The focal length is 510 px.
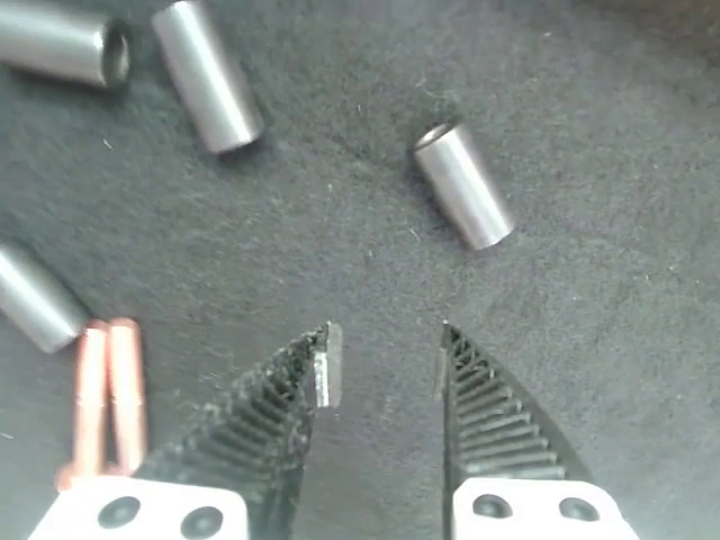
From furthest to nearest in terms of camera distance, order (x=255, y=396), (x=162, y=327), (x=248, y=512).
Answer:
(x=162, y=327), (x=255, y=396), (x=248, y=512)

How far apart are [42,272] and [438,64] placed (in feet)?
0.44

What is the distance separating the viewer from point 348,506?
218 mm

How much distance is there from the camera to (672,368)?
7.14 inches

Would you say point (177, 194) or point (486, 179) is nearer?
point (486, 179)

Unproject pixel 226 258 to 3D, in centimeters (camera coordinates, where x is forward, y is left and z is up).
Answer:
(17.5, 4.4, 0.2)

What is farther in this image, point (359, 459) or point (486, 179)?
point (359, 459)

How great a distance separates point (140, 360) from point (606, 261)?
16.2 centimetres

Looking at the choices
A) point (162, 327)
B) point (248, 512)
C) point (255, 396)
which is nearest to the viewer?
point (248, 512)

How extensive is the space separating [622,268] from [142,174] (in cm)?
15.8

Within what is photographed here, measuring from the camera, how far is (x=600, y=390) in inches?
7.35

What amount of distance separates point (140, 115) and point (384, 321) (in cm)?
10.3

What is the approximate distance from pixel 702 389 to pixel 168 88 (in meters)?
0.21

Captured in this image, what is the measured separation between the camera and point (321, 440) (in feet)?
0.67

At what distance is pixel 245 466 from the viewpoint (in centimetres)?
8.7

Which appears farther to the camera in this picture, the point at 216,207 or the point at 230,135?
the point at 216,207

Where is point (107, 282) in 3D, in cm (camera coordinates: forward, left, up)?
(17.6, 8.5, -0.7)

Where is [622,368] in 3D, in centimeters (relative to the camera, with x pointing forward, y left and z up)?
(18.2, -9.5, -3.8)

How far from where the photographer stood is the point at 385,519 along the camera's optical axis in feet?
0.72

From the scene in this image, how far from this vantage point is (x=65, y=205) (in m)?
0.17

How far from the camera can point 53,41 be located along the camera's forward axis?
5.27 inches

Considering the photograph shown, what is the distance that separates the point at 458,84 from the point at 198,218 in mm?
92

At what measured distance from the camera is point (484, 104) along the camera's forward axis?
146 mm
